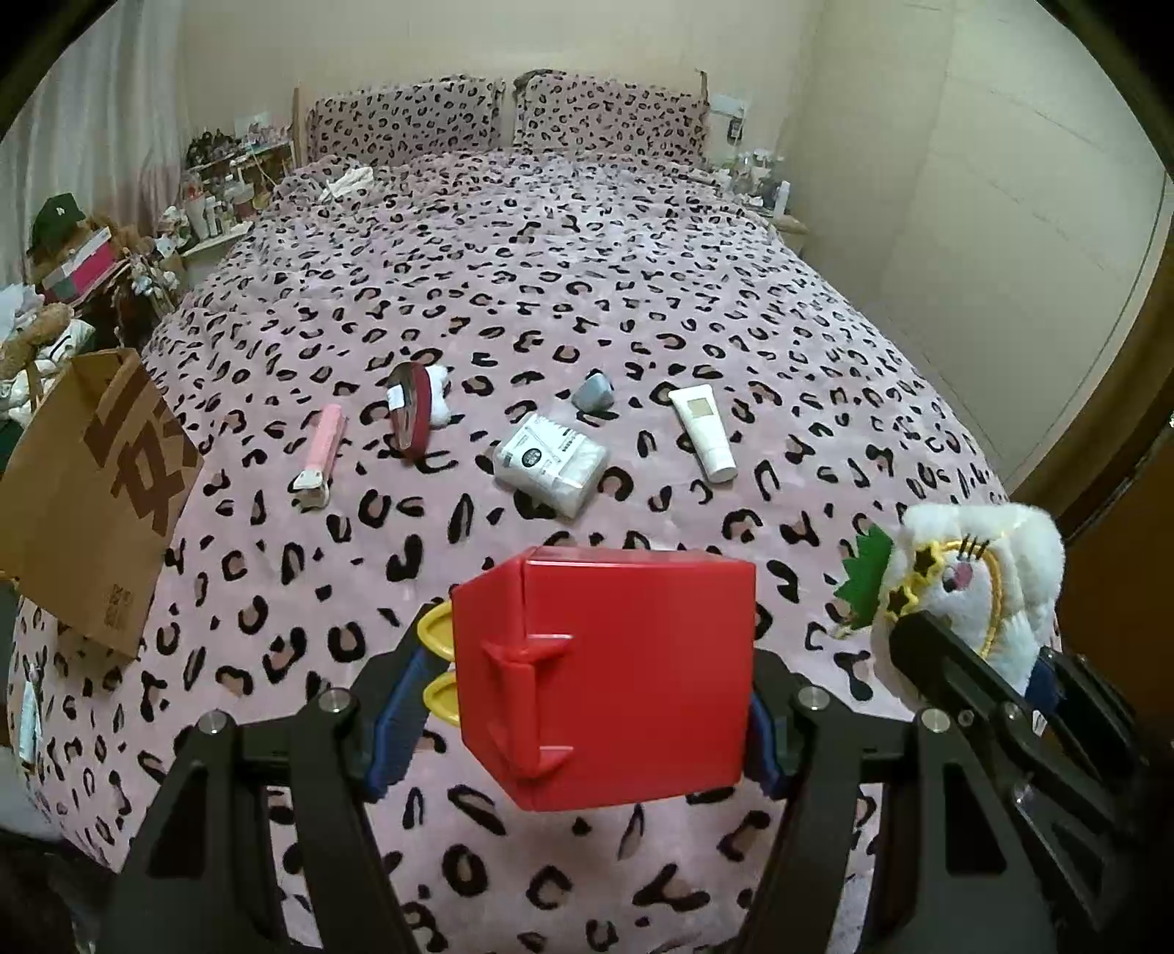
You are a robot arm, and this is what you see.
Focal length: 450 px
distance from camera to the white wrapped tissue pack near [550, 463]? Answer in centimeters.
It's about 35.2 centimeters away.
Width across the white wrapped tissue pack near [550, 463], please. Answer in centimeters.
About 8.1 centimeters, judging by the image.
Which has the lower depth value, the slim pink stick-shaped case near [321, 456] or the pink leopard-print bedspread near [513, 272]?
The slim pink stick-shaped case sits closer.
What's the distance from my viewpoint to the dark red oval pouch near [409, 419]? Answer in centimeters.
That's 38.6 centimeters.
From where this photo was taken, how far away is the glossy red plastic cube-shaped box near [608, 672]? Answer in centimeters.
7.4 centimeters from the camera.
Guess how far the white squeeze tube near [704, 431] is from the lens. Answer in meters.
0.406 meters, roughly.
